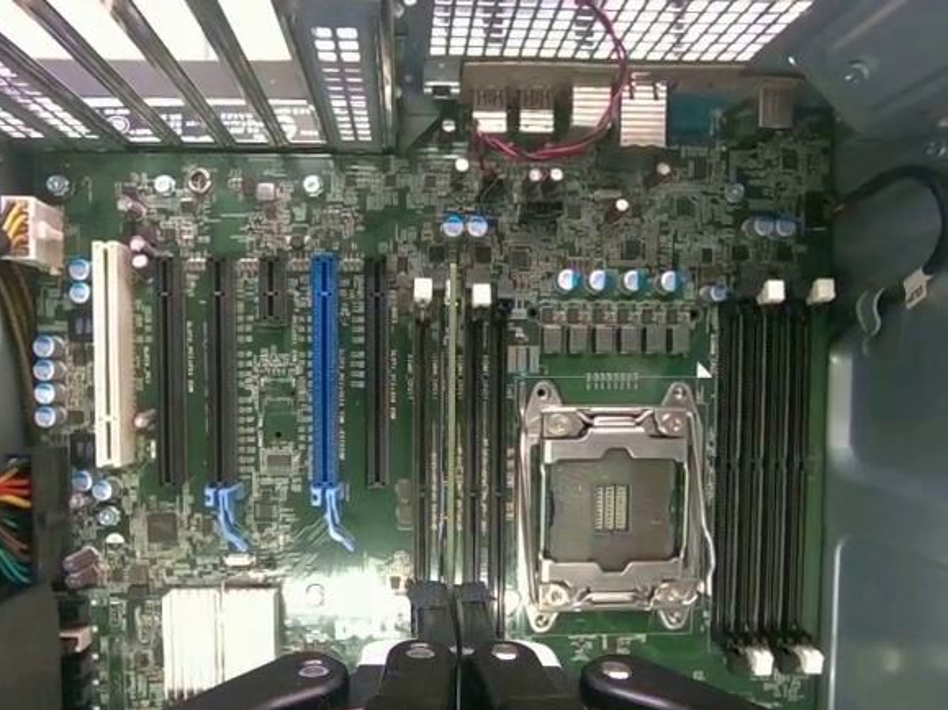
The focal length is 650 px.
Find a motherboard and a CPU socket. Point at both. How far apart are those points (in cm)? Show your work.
Motherboard: pixel (338, 383), depth ≈ 26.0 cm
CPU socket: pixel (611, 519), depth ≈ 26.4 cm
Gap in the image plane ≈ 12.4 cm
Depth gap = 26.4 − 26.0 = 0.4 cm
Straight-line distance = √(gap in the image plane² + depth gap²) = √(12.4² + 0.4²) = 12.4 cm
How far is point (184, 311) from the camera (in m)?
0.26
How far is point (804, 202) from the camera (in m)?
0.26
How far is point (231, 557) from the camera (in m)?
0.26
